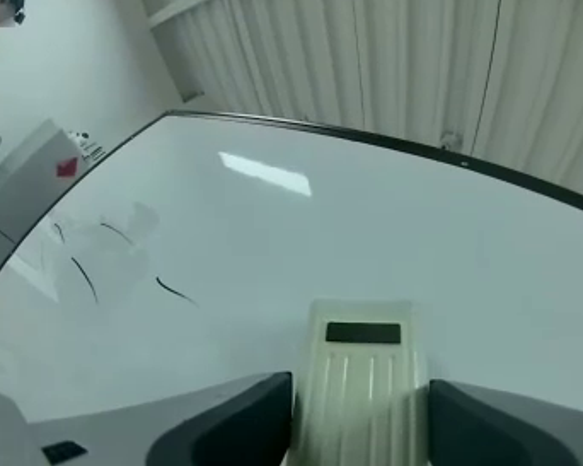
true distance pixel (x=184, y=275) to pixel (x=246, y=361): 8.7 cm
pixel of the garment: garment not found
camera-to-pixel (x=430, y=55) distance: 97.4 cm
